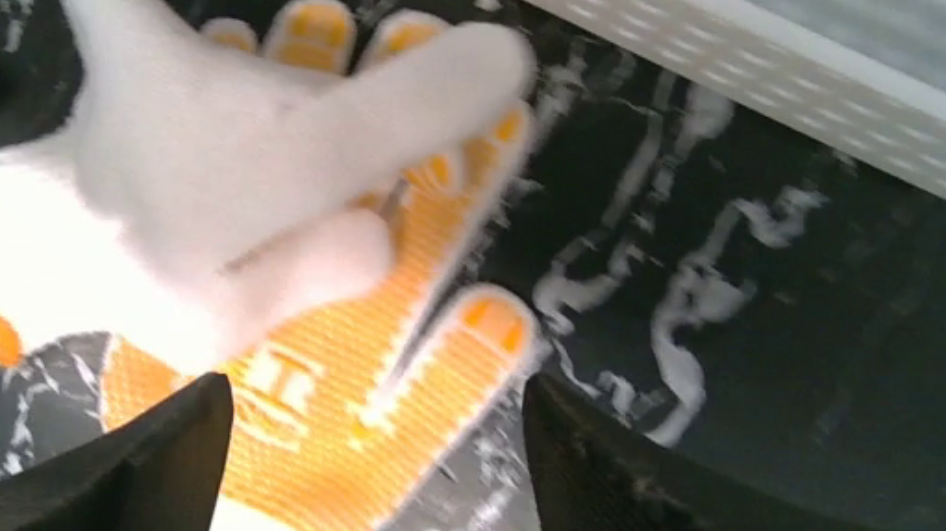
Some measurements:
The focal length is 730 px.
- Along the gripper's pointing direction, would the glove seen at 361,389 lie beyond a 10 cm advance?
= No
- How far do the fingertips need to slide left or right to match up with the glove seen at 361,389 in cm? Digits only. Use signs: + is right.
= -0.7
